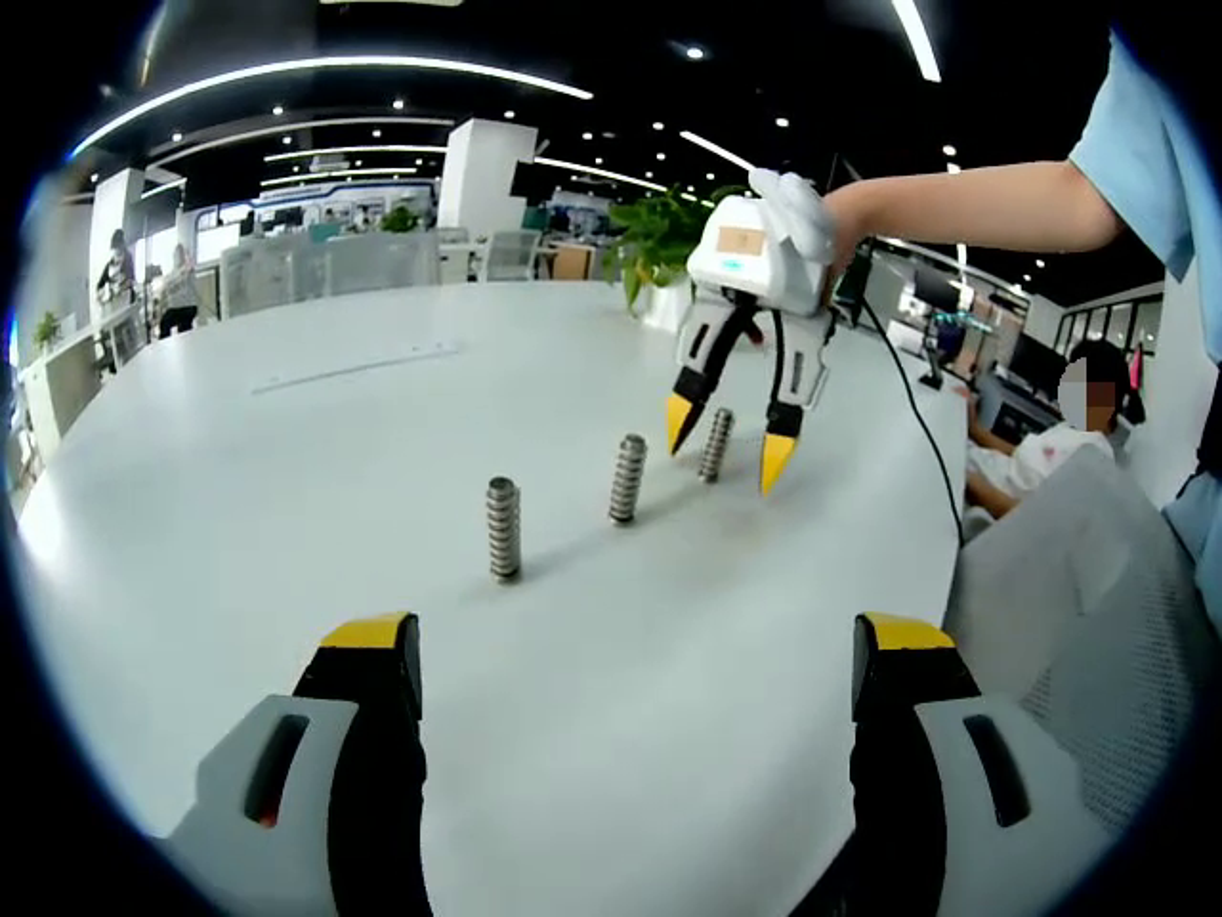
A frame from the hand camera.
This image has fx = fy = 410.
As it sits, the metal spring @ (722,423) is 5.3cm tall.
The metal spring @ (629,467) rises 5.6cm from the table.
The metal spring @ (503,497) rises 5.7cm from the table.
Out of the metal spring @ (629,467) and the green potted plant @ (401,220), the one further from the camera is the green potted plant.
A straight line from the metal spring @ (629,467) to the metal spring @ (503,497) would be 8.1cm long.
